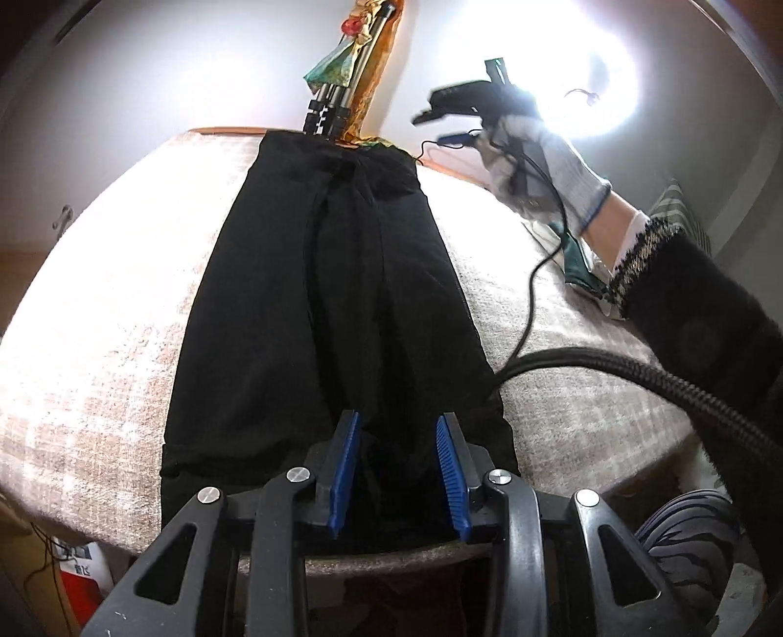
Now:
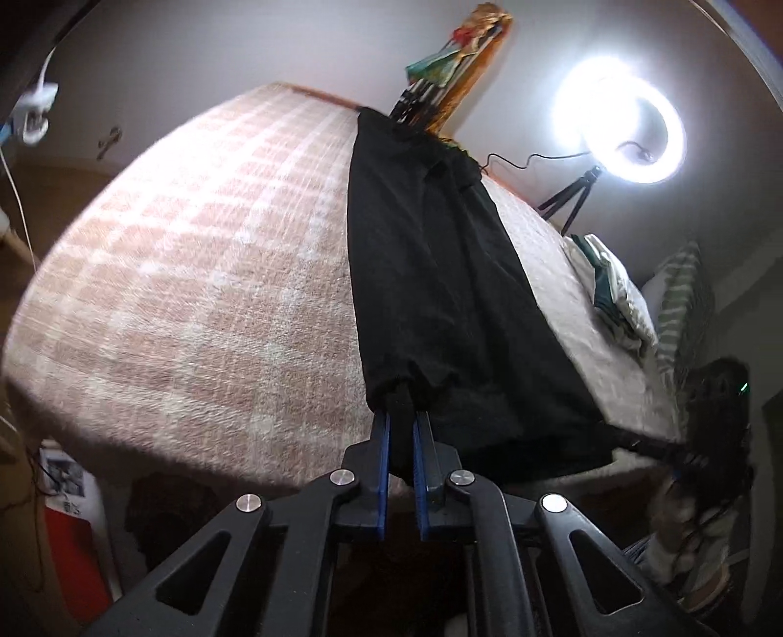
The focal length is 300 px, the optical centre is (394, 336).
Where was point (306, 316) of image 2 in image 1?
[157, 388]
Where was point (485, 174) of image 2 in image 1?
[420, 165]
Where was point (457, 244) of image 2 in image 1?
[352, 255]
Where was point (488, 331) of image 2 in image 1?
[381, 360]
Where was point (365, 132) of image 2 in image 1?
[263, 155]
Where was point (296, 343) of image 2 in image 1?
[147, 419]
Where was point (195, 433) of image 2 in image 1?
[83, 508]
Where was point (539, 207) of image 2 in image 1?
[491, 185]
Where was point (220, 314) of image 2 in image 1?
[93, 400]
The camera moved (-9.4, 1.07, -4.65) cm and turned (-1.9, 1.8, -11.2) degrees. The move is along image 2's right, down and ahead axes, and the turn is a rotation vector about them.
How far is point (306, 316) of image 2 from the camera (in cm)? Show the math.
In image 1: (157, 388)
Lens distortion: too large to triangulate
Depth ≈ 17.7 cm
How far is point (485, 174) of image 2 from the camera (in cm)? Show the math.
In image 1: (420, 165)
Lens distortion: too large to triangulate
Depth ≈ 53.9 cm
